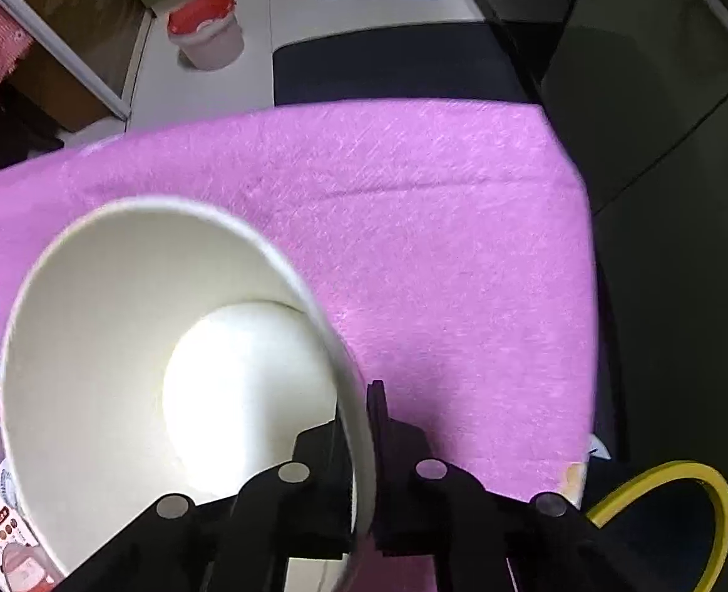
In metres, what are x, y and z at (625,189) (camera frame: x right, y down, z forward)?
(0.552, -0.227, 0.658)

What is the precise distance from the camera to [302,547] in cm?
6.4

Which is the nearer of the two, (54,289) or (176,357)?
(54,289)

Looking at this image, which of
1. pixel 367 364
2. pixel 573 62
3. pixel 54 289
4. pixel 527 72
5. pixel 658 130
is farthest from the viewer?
pixel 527 72

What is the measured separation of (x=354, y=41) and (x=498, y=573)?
52.53 inches

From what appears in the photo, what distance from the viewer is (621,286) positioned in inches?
29.33

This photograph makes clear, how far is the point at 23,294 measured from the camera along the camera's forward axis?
0.281ft

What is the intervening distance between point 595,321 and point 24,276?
0.372 m

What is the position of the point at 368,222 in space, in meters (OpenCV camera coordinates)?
(0.002, -0.035, 0.184)

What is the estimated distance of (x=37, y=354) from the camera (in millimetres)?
96

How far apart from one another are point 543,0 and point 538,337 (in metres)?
1.007

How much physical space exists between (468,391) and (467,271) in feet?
0.185

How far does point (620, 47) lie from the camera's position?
0.506 meters

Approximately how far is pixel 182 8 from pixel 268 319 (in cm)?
138.7

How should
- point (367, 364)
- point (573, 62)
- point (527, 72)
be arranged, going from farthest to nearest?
point (527, 72), point (573, 62), point (367, 364)

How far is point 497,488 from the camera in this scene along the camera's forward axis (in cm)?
16.6

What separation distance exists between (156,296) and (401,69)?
1142mm

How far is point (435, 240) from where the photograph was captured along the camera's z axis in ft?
0.592

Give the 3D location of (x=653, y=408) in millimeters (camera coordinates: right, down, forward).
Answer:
(629, 239, 638)

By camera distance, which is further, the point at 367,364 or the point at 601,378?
the point at 601,378

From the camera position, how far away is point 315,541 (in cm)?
6.4

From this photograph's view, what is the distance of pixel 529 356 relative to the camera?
0.173 meters

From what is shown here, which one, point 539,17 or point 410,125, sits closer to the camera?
point 410,125
